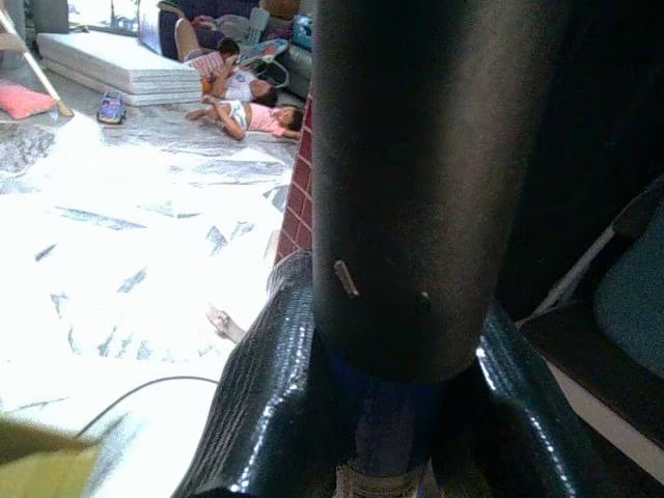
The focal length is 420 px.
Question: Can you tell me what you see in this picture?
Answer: A large dark cylinder and black gripper parts fill much of my view, and behind them is a bright, shiny floor with children lying near a stack of white mattress-like slabs.

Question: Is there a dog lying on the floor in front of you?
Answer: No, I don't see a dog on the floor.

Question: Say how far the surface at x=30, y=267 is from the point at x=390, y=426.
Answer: The distance from the surface at x=30, y=267 to the point at x=390, y=426 is 54.2 inches.

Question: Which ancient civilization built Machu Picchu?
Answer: Machu Picchu was built by the Inca civilization.

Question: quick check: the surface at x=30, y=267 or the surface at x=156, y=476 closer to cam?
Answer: Comparing the surface at x=30, y=267 and the surface at x=156, y=476, the smaller distance from the camera belongs to the surface at x=156, y=476.

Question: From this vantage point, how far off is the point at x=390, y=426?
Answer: The camera is separated from the point at x=390, y=426 by 2.5 inches.

